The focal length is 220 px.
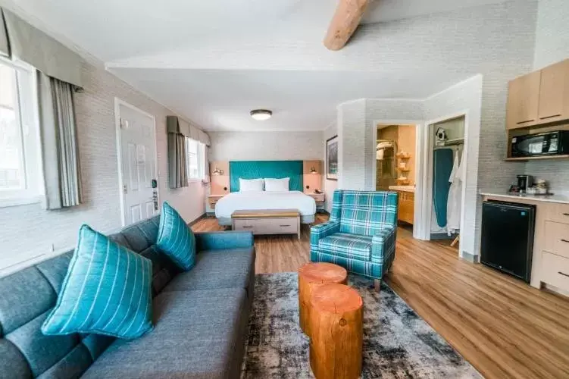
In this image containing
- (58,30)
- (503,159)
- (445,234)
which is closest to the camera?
(58,30)

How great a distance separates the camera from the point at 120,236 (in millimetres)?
1365

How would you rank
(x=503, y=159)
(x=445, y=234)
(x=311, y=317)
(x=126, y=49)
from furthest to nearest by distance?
(x=445, y=234) > (x=503, y=159) > (x=126, y=49) > (x=311, y=317)

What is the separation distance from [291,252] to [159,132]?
2901mm

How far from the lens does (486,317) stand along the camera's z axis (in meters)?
1.77

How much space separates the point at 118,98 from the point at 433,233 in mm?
5034

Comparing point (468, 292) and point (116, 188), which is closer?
point (468, 292)

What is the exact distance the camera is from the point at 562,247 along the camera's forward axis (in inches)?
79.9

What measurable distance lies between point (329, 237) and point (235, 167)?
4293mm

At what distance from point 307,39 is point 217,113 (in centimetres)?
239

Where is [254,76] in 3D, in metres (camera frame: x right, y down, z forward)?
(-0.36, -1.38, 2.69)

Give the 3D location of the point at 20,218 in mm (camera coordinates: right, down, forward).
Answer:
(-1946, 215, 1626)

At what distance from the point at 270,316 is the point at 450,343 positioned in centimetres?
127

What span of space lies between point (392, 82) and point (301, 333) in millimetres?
3106

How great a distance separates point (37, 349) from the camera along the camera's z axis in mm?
748

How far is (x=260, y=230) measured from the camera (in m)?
3.86

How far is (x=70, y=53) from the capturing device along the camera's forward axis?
6.37 ft

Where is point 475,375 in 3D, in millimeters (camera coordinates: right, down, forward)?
(1092, 1064, 1261)

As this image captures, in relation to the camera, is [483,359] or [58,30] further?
[58,30]

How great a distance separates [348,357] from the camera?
1185mm

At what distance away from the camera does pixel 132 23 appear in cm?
202

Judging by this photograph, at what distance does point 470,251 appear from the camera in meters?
2.86

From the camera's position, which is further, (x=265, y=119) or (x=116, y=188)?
(x=265, y=119)
